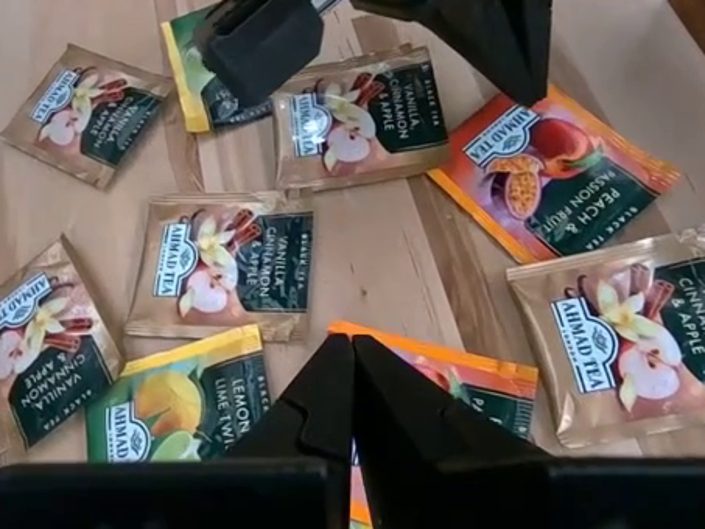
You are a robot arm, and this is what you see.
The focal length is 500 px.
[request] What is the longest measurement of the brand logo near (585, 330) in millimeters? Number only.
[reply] 33
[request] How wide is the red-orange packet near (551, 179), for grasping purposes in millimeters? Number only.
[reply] 75
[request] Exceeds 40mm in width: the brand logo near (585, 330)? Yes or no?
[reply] No.
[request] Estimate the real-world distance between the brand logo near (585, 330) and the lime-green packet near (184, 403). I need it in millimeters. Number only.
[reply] 149
